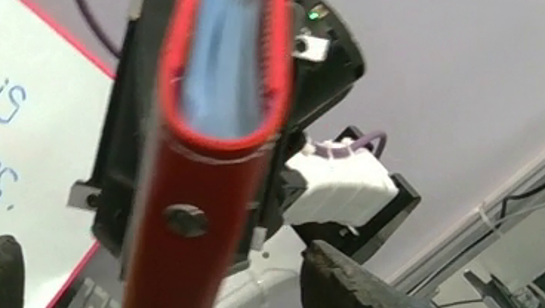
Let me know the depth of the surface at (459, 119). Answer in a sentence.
Relative to the camera, the surface at (459, 119) sits at a depth of 0.820 meters.

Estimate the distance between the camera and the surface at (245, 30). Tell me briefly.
The depth at the surface at (245, 30) is 0.120 meters.

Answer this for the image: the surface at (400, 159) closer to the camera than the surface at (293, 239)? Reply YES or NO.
NO

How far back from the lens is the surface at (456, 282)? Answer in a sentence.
From where the picture was taken, the surface at (456, 282) is about 0.847 meters away.

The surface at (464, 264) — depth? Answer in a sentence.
From the lens, the surface at (464, 264) is about 0.836 meters away.

